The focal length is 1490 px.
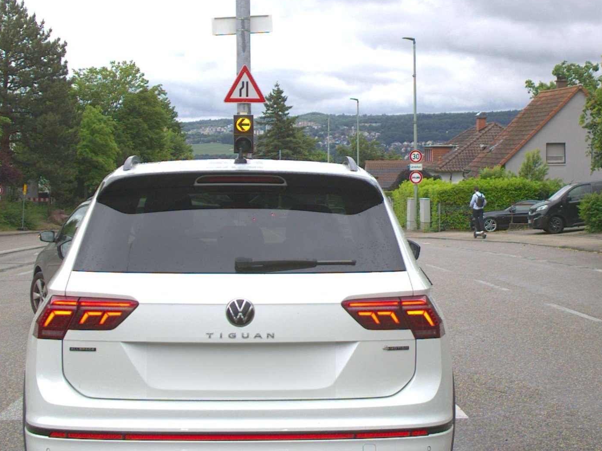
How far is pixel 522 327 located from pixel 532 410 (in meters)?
6.54

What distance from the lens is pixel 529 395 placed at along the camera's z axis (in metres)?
11.2

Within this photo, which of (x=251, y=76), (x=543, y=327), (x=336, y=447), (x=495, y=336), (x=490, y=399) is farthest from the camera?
(x=251, y=76)

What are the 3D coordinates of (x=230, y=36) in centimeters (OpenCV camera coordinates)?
(-138, -366, 2887)

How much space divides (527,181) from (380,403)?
6008 cm

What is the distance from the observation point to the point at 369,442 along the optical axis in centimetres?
548

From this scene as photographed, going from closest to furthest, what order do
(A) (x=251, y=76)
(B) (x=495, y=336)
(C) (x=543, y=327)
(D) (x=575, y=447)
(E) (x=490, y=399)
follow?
(D) (x=575, y=447) → (E) (x=490, y=399) → (B) (x=495, y=336) → (C) (x=543, y=327) → (A) (x=251, y=76)

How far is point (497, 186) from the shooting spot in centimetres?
6469

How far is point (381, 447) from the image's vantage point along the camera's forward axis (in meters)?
5.48

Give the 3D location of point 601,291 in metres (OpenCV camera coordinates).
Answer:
(4.73, 1.03, 23.34)

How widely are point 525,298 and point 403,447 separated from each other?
53.0 feet

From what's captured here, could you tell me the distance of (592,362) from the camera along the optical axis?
44.0ft

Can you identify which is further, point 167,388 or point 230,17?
point 230,17

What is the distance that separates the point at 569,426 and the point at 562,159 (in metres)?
64.9

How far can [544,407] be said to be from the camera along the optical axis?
10529mm

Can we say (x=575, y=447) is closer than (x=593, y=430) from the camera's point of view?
Yes

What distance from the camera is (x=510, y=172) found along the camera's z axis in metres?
68.6

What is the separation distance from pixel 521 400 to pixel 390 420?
17.9 feet

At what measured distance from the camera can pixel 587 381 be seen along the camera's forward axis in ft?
39.2

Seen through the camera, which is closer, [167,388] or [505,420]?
[167,388]

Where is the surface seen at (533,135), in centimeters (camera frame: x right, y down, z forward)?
(1178, -453, 7494)

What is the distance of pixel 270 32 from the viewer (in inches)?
1140

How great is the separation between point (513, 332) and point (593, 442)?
7202 mm
